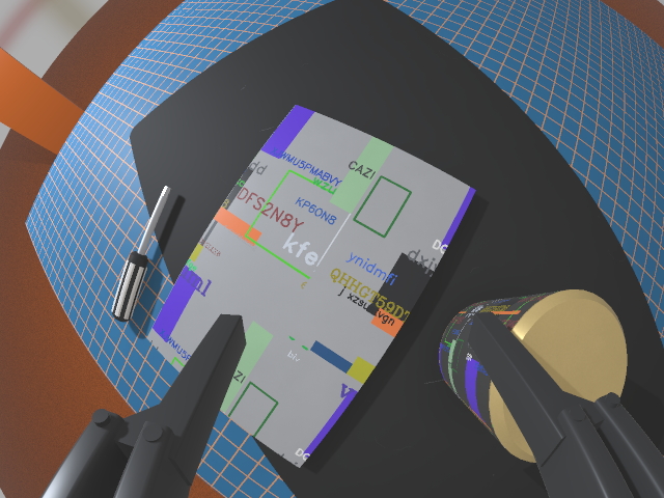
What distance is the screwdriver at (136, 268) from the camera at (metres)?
0.228 metres.
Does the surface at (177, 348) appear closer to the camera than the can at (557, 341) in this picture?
No.
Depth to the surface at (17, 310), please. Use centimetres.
120.0 centimetres.
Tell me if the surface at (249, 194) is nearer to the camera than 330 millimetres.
Yes.
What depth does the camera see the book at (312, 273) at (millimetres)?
209 millimetres.
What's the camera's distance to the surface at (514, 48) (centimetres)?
23.4 centimetres.
